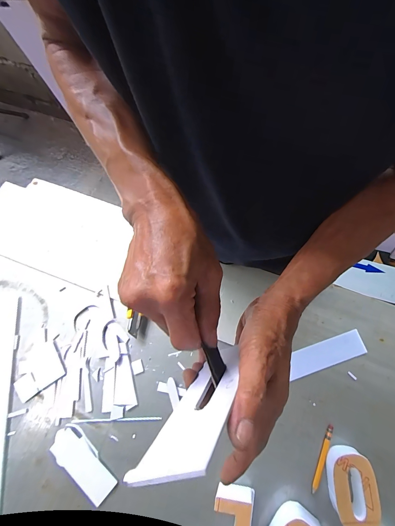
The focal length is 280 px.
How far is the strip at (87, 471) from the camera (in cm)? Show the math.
Opposite edges: (57, 431), (106, 497)
Physical size across the view ≈ 12.2 cm
Apparent size = sqrt((106 - 57)^2 + (497 - 431)^2) = 82 px
Depth = focal length * physical size / apparent size = 280 * 12.2 / 82 = 41.7 cm
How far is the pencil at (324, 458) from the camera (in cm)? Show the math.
Opposite edges: (331, 425), (313, 493)
Physical size across the view ≈ 10.2 cm
Apparent size = sqrt((331 - 313)^2 + (493 - 425)^2) = 70 px
Depth = focal length * physical size / apparent size = 280 * 10.2 / 70 = 40.8 cm
